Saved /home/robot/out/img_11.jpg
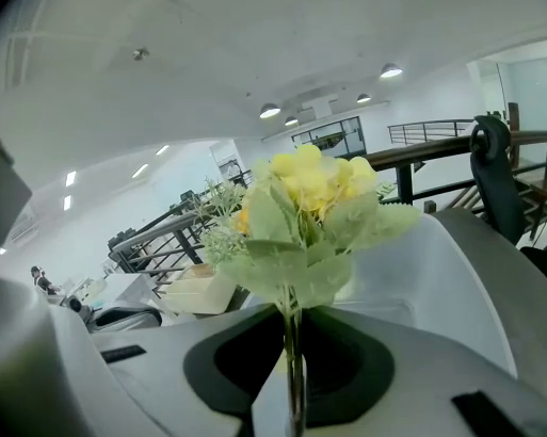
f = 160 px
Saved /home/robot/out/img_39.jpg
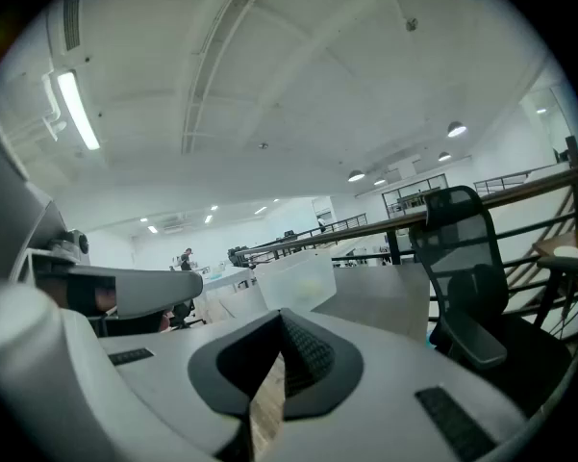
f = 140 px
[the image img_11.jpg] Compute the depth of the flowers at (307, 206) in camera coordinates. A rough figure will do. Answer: 10 centimetres
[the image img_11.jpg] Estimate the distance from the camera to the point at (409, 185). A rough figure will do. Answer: 53 centimetres
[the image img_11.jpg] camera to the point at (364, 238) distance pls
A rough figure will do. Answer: 9 centimetres
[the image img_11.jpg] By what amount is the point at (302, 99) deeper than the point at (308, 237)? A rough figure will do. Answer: 477 centimetres
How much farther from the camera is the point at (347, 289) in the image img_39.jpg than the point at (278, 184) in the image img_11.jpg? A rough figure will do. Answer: 62 centimetres
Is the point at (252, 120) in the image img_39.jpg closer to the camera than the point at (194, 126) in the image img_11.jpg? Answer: yes
